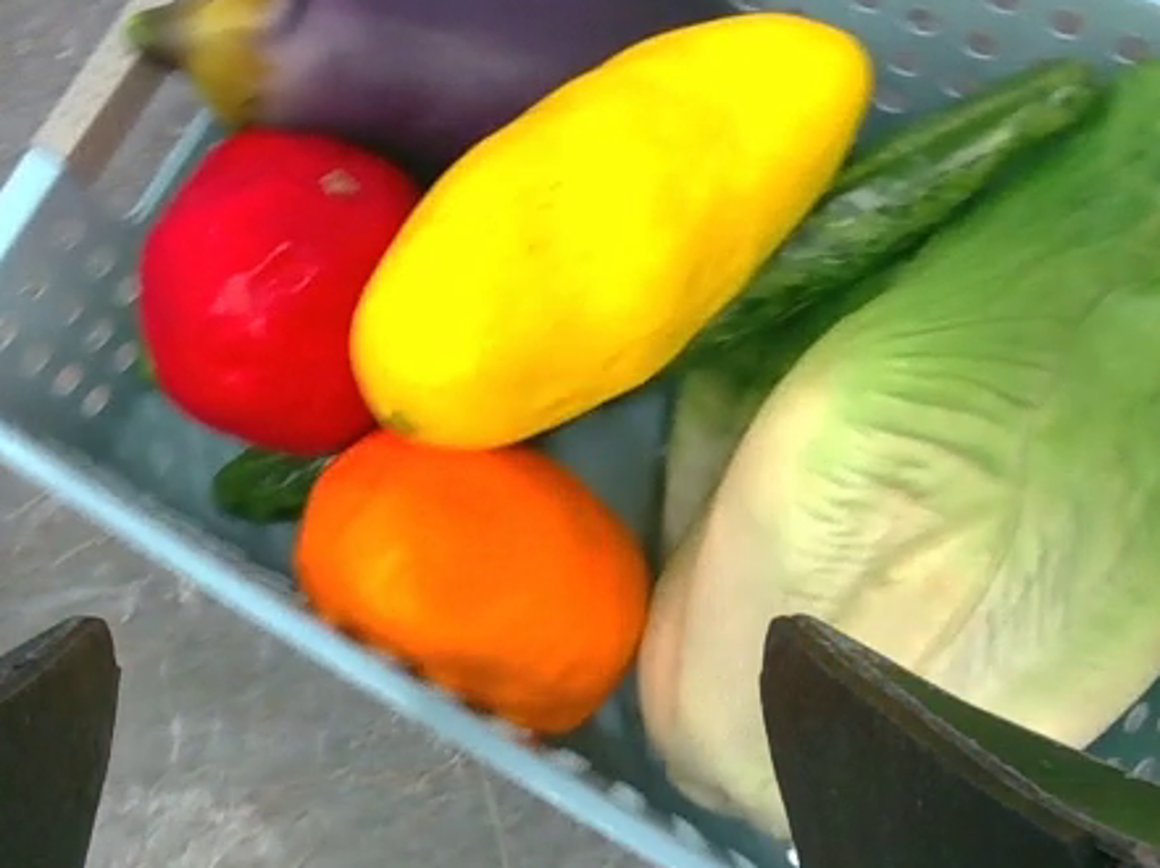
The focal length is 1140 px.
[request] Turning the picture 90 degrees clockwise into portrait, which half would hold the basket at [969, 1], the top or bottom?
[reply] Bottom
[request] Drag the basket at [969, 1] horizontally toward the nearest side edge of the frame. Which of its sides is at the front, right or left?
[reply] Right
